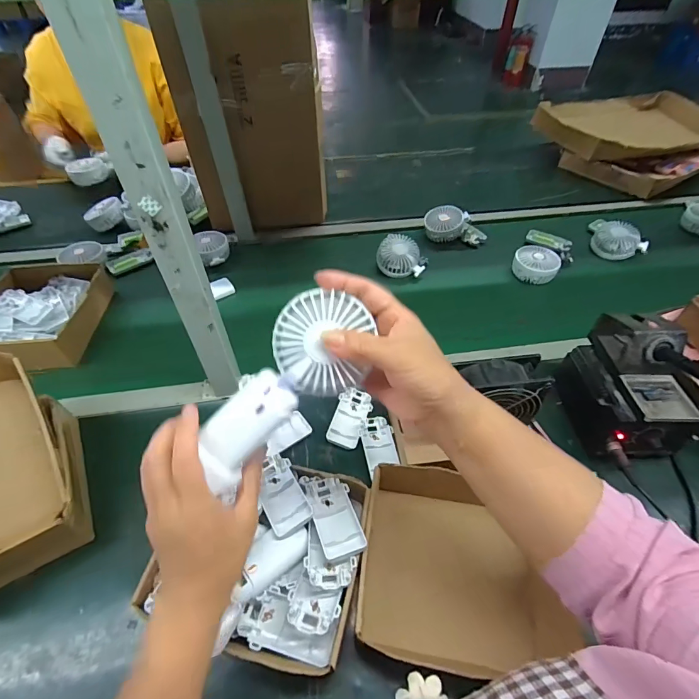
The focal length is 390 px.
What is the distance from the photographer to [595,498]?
0.298m

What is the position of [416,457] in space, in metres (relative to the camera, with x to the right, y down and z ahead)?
(0.085, 0.137, 0.492)

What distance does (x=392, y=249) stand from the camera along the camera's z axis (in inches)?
31.88

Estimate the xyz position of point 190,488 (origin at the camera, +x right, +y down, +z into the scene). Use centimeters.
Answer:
(-11.7, 10.3, 28.7)

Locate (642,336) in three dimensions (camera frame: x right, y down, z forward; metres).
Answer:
(0.373, -0.016, 0.494)

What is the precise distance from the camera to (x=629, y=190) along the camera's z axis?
1.013 m

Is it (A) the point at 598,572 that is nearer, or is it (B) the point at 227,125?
(A) the point at 598,572

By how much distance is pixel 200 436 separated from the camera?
308 mm

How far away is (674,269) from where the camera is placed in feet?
2.176

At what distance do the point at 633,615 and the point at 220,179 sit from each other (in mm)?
883

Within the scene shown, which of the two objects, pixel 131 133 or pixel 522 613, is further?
pixel 522 613

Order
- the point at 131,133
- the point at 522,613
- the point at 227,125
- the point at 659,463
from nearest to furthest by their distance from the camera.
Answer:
the point at 131,133 < the point at 522,613 < the point at 659,463 < the point at 227,125

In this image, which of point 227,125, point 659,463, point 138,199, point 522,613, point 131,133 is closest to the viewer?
point 131,133

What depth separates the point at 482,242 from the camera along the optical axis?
2.991ft

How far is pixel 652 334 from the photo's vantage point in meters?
0.488

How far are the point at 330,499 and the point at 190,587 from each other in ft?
0.633

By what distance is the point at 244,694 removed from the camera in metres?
0.393

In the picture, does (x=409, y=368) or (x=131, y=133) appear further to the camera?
(x=131, y=133)

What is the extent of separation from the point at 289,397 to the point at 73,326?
54.4 centimetres

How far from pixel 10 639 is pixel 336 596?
36.1cm

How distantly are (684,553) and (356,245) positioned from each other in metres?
0.817

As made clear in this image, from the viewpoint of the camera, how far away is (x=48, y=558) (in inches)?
17.10

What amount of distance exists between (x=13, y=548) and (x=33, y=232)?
0.881m
